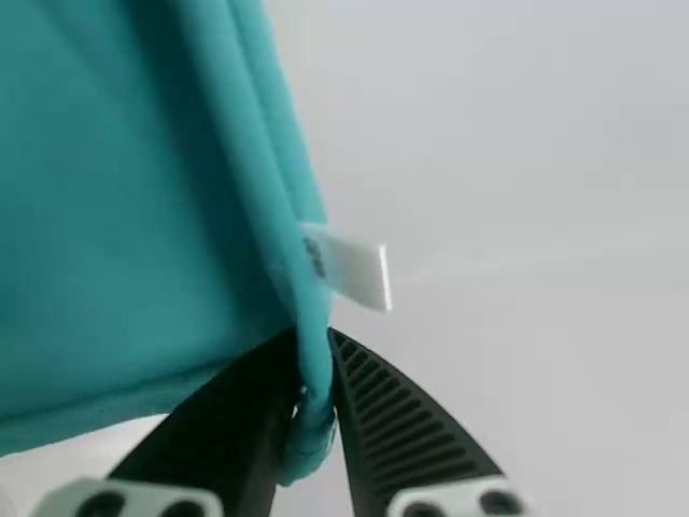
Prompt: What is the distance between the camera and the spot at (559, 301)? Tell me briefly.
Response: Roughly 694 mm.

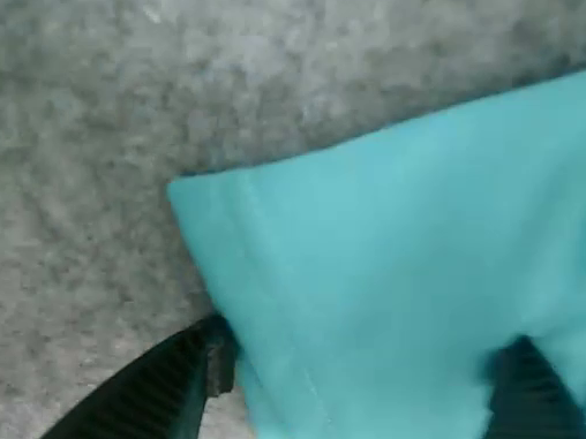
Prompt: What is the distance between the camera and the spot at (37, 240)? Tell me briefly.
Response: Roughly 112 mm.

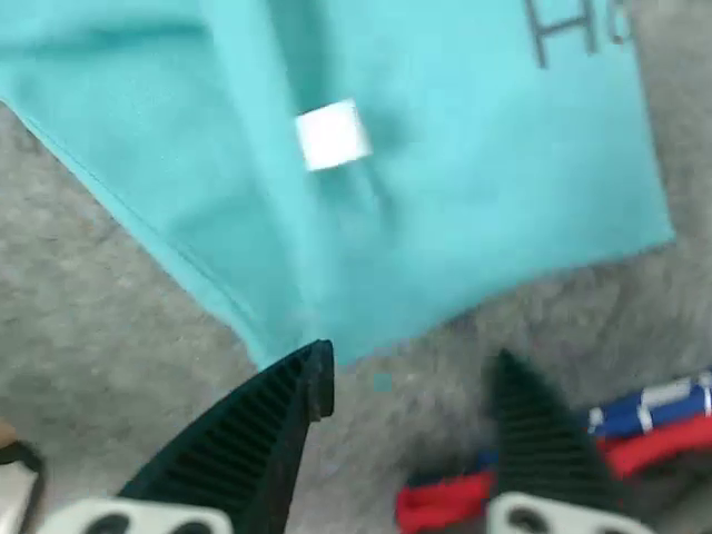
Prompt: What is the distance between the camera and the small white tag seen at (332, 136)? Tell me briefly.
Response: Roughly 168 mm.

